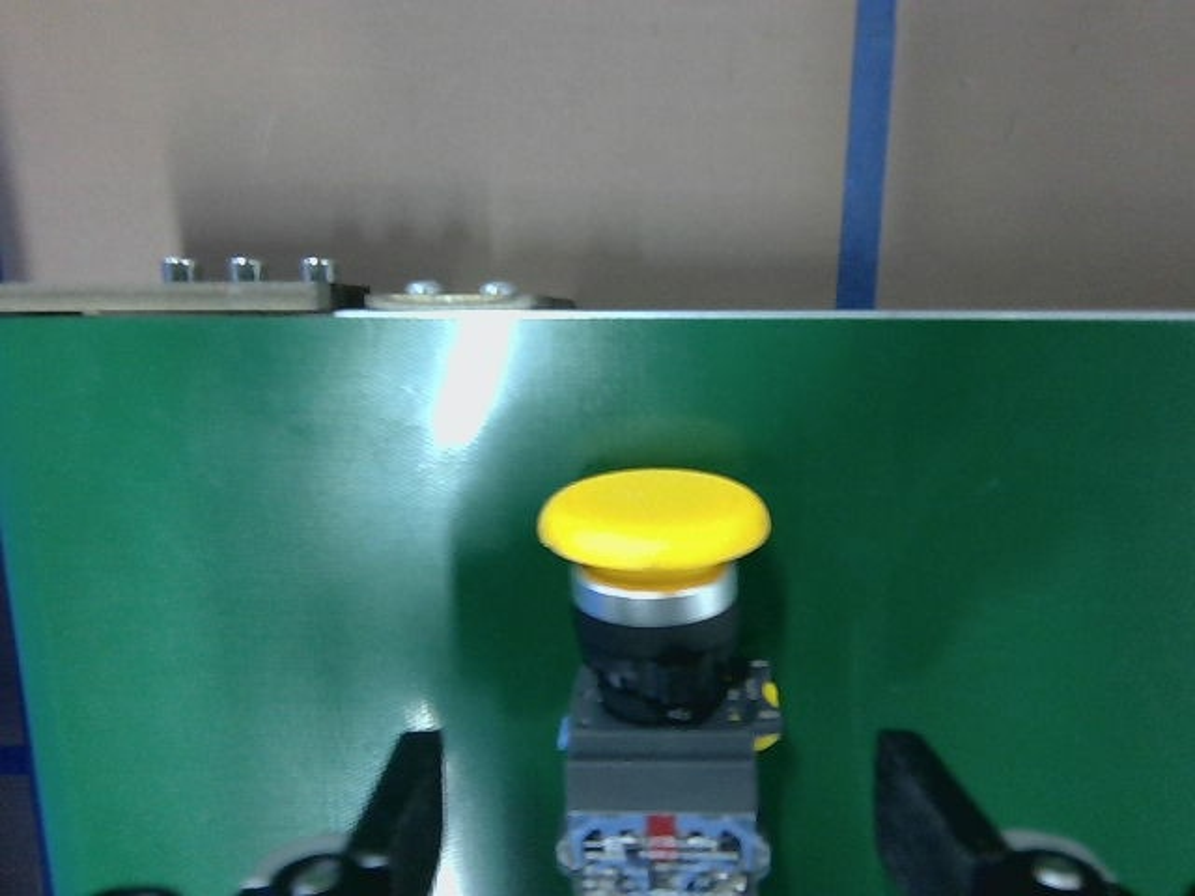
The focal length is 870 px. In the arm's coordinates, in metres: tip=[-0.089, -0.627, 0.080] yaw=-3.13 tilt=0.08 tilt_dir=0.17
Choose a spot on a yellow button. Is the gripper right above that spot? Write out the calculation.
Yellow button: pixel (641, 527)
Spot straight below the gripper: (669, 761)
Offset right in the image: about -0.003 m
Offset up in the image: about 0.046 m
Image right, in the arm's axes = (cos(yaw), sin(yaw)) = (cos(-3.13), sin(-3.13)) = (-1.000, -0.012)
Image up, in the arm's axes = (-sin(yaw), cos(yaw)) = (0.012, -1.000)
Move = offset right * image right + offset up * image up = -0.003 * (-1.000, -0.012) + 0.046 * (0.012, -1.000) = (0.004, -0.046) m
Target = tip + move = (-0.089, -0.627) + (0.004, -0.046) = (-0.085, -0.673) m
Length of the move = sqrt(0.004^2 + (-0.046)^2) = 0.046 m
Lined up (within 0.02 m)? 0.046 >= 0.02, so no
